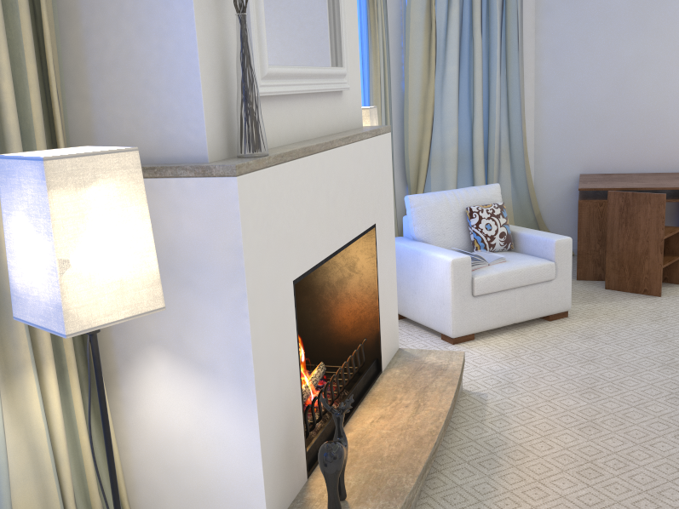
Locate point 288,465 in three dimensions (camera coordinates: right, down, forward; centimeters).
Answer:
(-14, 58, 207)

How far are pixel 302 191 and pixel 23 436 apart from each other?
0.96 metres

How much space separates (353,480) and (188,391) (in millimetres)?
598

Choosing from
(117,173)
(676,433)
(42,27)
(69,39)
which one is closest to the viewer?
(117,173)

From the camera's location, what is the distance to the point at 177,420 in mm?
1953

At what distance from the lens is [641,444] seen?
2658 millimetres

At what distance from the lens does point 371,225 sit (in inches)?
111

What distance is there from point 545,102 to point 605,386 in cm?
280

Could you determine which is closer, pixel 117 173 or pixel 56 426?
pixel 117 173

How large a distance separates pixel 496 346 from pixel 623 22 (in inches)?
107

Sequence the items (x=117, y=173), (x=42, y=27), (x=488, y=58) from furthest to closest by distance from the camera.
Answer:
(x=488, y=58)
(x=42, y=27)
(x=117, y=173)

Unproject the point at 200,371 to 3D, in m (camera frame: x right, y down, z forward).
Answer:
(-0.35, 0.29, 1.90)

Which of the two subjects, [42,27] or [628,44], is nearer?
[42,27]

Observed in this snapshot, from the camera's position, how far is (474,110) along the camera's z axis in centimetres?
506

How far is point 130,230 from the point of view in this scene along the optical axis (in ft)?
4.67

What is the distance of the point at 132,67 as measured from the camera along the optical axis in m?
1.83

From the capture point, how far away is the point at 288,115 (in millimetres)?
2304

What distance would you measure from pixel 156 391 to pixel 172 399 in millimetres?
48

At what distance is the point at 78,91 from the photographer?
1895mm

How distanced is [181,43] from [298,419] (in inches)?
41.6

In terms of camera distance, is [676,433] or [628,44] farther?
[628,44]

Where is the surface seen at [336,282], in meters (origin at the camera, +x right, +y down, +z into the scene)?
(-0.01, 0.11, 2.99)

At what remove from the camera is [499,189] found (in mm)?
4374
